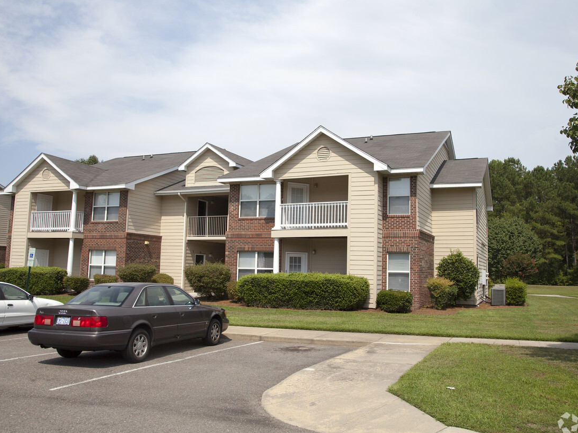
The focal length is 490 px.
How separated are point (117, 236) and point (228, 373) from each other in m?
17.7

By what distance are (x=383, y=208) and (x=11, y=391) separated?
1531cm

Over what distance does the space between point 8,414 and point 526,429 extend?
5855 mm

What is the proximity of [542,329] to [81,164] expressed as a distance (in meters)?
24.3

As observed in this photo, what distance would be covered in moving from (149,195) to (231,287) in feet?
25.6

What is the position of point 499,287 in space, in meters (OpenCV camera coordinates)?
(9.72, 3.26, 22.78)

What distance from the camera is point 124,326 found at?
28.3 feet

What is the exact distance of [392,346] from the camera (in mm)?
11084

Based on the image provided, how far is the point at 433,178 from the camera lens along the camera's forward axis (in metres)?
22.2

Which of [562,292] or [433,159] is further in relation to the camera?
[562,292]

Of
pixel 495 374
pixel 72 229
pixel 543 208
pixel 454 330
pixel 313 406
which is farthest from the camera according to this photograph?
pixel 543 208

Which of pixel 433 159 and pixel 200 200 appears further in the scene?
pixel 200 200

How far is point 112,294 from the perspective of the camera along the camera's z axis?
9.19 meters

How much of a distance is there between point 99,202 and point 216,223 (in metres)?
6.08

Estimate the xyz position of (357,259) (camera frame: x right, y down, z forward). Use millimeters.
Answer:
(2666, 1667, 19293)

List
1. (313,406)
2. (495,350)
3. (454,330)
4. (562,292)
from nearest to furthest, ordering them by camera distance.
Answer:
(313,406)
(495,350)
(454,330)
(562,292)

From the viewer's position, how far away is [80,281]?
78.5 feet

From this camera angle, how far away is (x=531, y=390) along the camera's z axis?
660 cm

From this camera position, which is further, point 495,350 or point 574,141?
point 495,350

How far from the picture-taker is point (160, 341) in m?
9.45

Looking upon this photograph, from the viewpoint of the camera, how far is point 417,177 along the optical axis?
19.5 metres

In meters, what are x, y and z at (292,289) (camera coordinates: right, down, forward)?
(0.12, 2.82, 19.03)

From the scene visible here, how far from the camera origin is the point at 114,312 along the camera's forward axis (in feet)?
28.0
